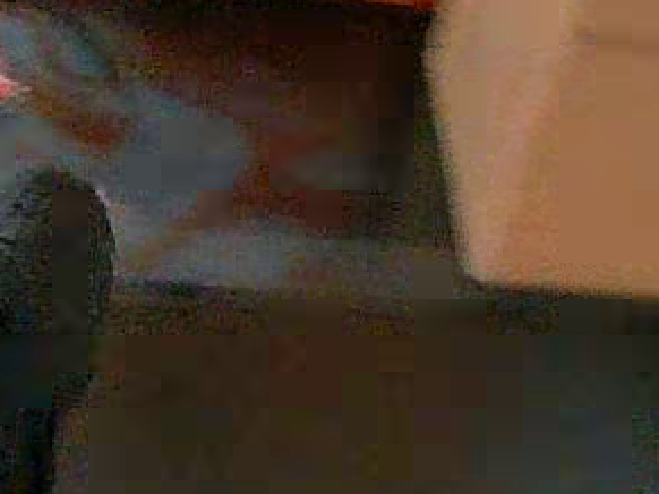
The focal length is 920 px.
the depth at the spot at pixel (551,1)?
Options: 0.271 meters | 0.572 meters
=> 0.271 meters
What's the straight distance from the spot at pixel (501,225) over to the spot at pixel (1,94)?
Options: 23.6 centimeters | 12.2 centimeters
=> 23.6 centimeters
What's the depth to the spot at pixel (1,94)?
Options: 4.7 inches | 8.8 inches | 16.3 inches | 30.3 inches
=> 16.3 inches
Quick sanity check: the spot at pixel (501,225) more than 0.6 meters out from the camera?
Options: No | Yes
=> No
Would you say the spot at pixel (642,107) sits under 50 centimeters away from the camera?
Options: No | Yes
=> Yes
